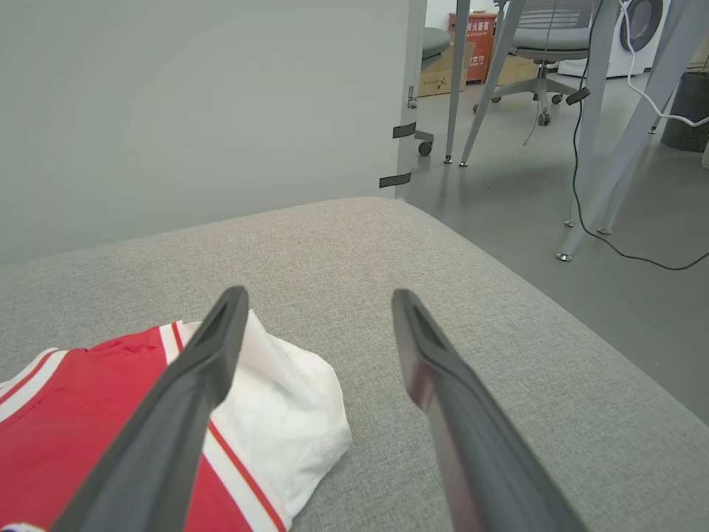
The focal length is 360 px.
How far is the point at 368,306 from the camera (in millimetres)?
296

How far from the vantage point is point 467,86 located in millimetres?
2853

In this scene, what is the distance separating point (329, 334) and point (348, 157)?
47.8 cm

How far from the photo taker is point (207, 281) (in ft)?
1.023

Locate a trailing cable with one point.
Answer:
(649,261)

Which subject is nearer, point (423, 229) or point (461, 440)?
point (461, 440)

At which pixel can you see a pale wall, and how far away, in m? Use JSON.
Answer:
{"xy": [115, 111], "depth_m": 0.489}

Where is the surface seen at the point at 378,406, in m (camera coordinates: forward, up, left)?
(0.223, -0.085, -0.014)

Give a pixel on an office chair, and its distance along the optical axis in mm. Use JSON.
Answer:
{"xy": [543, 44], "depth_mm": 1965}

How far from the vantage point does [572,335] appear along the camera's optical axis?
0.289 meters

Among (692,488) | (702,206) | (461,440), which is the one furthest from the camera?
(702,206)

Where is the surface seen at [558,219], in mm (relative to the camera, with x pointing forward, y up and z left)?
(1338, 162, -698)

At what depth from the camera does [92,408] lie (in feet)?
0.621

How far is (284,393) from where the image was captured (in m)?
0.221

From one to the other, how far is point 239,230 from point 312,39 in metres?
0.342

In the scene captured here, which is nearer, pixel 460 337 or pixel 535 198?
pixel 460 337

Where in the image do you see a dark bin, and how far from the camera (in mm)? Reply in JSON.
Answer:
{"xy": [699, 103], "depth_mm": 1793}

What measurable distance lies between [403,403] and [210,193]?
0.520 m

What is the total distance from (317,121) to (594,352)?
1.689ft

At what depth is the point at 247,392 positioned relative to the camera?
0.707 feet

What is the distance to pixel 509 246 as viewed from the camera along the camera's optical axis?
121.0cm
